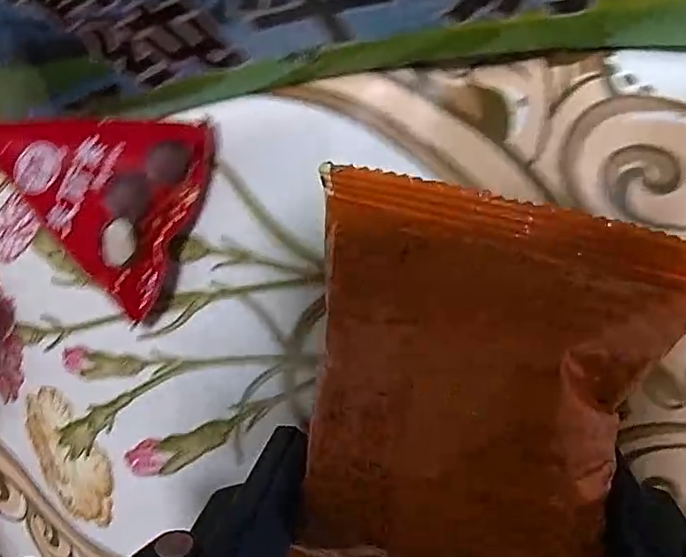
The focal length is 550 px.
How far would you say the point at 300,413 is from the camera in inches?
4.64

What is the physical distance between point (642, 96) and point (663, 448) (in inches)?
2.80

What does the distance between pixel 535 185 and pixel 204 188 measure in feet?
0.252

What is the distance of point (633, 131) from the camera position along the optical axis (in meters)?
0.095

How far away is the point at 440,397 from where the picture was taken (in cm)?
8.5

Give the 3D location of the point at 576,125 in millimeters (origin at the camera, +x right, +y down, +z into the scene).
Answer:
(46, -31, 100)

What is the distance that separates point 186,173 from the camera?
130mm

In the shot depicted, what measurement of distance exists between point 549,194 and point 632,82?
30mm

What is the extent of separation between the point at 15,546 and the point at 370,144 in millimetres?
182

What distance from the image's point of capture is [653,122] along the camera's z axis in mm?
94

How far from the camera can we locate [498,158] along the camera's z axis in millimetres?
106

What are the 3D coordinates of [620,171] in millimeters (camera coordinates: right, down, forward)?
(53, -22, 96)

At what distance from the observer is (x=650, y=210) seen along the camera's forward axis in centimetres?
9.3

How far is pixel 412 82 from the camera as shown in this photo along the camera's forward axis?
0.114 m

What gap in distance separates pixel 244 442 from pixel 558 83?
0.345 ft

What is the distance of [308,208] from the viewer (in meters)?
0.120

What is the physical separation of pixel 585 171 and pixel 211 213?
8.5 cm

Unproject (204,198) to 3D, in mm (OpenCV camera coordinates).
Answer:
(-34, -19, 130)
